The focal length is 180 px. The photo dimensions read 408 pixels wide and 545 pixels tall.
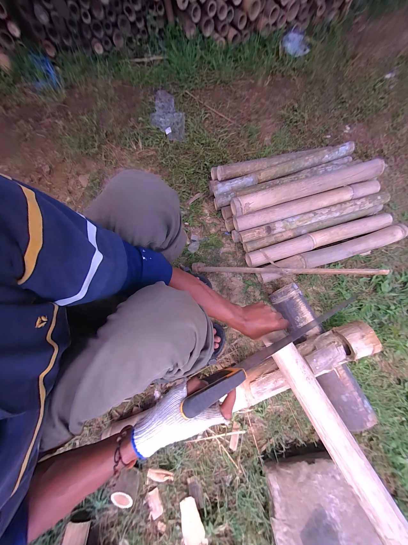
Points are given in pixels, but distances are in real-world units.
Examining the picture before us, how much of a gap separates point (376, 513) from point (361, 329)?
35.6 cm

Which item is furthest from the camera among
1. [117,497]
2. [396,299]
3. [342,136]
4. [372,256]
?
[342,136]

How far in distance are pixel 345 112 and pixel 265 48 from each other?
0.643 meters

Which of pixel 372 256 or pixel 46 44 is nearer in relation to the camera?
pixel 372 256

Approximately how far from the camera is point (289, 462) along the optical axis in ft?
1.633

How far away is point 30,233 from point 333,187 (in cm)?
89.6

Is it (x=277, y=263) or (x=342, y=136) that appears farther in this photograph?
(x=342, y=136)

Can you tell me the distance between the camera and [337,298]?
2.224 ft

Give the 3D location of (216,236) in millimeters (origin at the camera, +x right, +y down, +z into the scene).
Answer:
(54, -158, 787)

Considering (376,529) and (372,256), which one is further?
(372,256)

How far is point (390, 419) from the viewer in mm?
553

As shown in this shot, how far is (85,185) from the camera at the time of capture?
33.14 inches

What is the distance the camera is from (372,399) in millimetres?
567

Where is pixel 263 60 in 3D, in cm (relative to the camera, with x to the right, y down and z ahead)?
(36.2, -128.1, 108.4)

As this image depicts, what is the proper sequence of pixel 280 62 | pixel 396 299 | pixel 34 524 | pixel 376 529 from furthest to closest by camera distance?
pixel 280 62 → pixel 396 299 → pixel 376 529 → pixel 34 524

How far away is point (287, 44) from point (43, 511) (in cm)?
212.2

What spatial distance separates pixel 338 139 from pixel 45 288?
1380mm

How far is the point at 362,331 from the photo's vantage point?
1.601 ft

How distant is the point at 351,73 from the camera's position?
1.119 m

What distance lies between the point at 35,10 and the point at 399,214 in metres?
2.057

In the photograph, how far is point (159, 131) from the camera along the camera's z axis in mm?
930

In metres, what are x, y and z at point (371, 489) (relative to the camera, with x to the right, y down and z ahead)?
(0.331, 0.428, 0.355)

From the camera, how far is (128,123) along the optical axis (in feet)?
3.057
